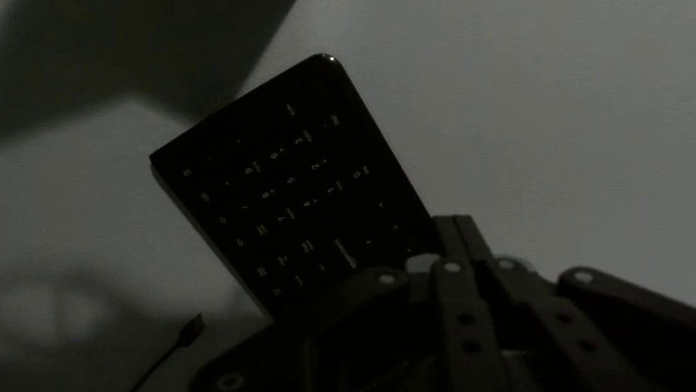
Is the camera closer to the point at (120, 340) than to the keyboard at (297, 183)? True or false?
False.
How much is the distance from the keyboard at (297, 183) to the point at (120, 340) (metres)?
0.224 metres.
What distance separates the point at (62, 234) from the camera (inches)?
14.2 inches.
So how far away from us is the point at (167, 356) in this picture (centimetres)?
39.8 centimetres.
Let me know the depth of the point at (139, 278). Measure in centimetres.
37.2 centimetres.
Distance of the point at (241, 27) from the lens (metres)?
0.291 metres.
